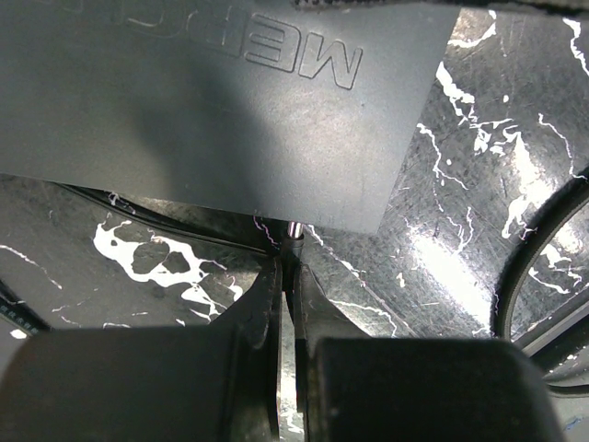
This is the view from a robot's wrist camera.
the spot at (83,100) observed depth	9.0 cm
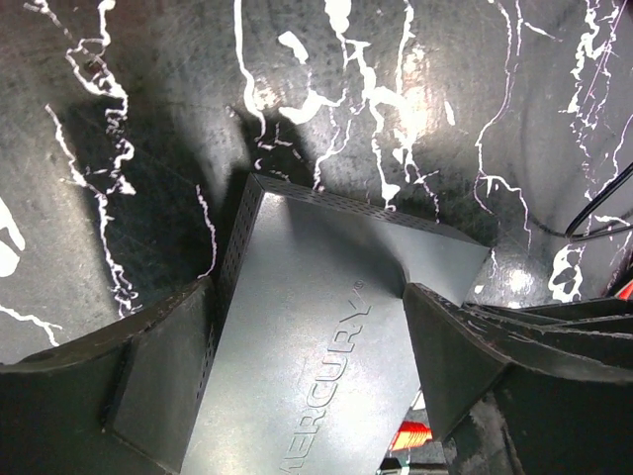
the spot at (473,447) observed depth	8.8 cm
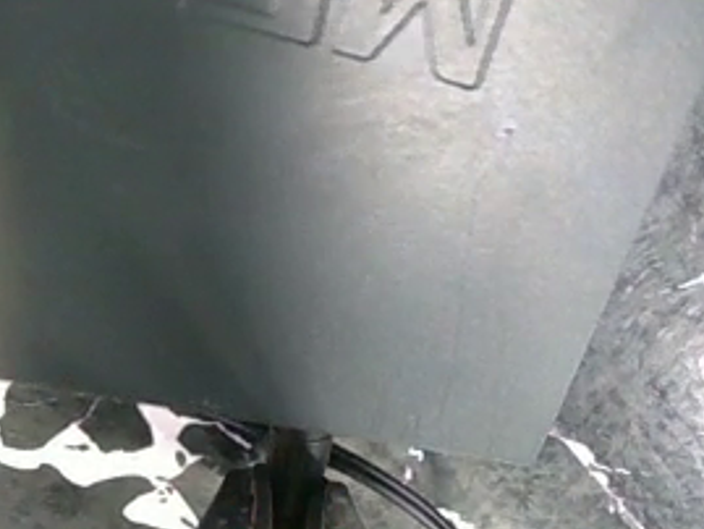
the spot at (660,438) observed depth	16.3 cm
